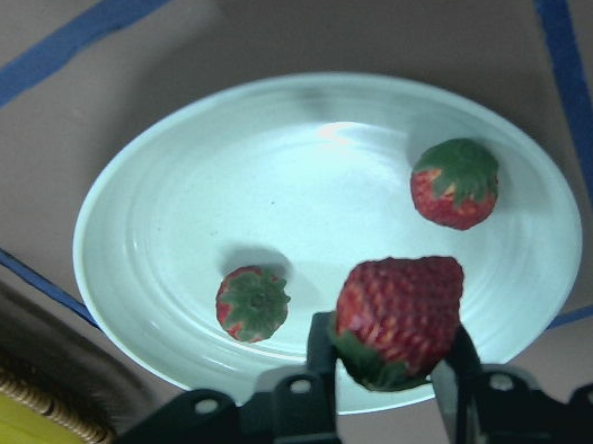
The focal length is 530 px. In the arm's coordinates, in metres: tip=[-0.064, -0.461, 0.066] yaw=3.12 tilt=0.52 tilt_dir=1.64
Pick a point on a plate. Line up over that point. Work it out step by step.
Plate: pixel (281, 172)
Spot straight below the gripper: (371, 200)
Error right in the image ~ -0.033 m
Error up in the image ~ 0.018 m
Image right, in the arm's axes = (cos(yaw), sin(yaw)) = (cos(3.12), sin(3.12)) = (-1.000, 0.022)
Image up, in the arm's axes = (-sin(yaw), cos(yaw)) = (-0.022, -1.000)
Move = error right * image right + error up * image up = -0.033 * (-1.000, 0.022) + 0.018 * (-0.022, -1.000) = (0.033, -0.019) m
New position = tip + move = (-0.064, -0.461) + (0.033, -0.019) = (-0.031, -0.480) m
Distance to move = sqrt(0.033**2 + (-0.019)**2) = 0.038 m
Lined up before moving (within 0.02 m)? 0.038 >= 0.02, so no
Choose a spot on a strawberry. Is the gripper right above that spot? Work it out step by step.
Strawberry: pixel (394, 323)
Spot straight below the gripper: (371, 200)
Error right in the image ~ -0.001 m
Error up in the image ~ 0.028 m (measured parallel to the ground, though from here the point appears below the landing spot)
Image right, in the arm's axes = (cos(yaw), sin(yaw)) = (cos(3.12), sin(3.12)) = (-1.000, 0.022)
Image up, in the arm's axes = (-sin(yaw), cos(yaw)) = (-0.022, -1.000)
Move = error right * image right + error up * image up = -0.001 * (-1.000, 0.022) + 0.028 * (-0.022, -1.000) = (0.000, -0.028) m
New position = tip + move = (-0.064, -0.461) + (0.000, -0.028) = (-0.064, -0.489) m
Distance to move = sqrt(0.000**2 + (-0.028)**2) = 0.028 m
Lined up (within 0.02 m)? 0.028 >= 0.02, so no
